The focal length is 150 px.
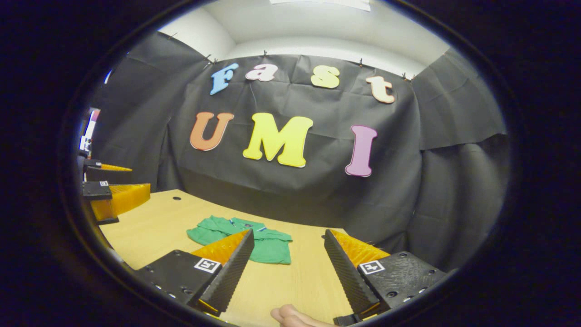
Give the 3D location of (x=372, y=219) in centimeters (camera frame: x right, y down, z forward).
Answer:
(45.0, 32.7, 67.4)

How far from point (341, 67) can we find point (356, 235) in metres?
1.30

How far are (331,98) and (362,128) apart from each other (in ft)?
0.93

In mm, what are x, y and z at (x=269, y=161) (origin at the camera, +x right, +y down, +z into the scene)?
(-111, -37, 752)

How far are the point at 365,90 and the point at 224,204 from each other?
1218mm

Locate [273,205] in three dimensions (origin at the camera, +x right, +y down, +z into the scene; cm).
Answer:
(-9.8, 23.1, 75.2)

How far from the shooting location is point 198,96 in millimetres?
759

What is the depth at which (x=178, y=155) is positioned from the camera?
2.424 ft

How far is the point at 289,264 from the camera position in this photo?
37.6 cm

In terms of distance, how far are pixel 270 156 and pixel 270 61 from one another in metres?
0.86

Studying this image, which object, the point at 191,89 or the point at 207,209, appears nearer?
the point at 207,209

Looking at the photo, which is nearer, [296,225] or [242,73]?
[296,225]

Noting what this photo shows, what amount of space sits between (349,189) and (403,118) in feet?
2.16

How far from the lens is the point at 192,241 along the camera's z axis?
1.131 feet

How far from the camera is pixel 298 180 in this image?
2.402 ft

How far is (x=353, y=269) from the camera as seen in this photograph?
64 mm

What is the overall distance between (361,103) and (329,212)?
0.77m

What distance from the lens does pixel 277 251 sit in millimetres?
434

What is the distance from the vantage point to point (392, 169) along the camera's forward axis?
0.69m

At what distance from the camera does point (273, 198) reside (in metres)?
0.74

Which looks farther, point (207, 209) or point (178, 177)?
point (178, 177)
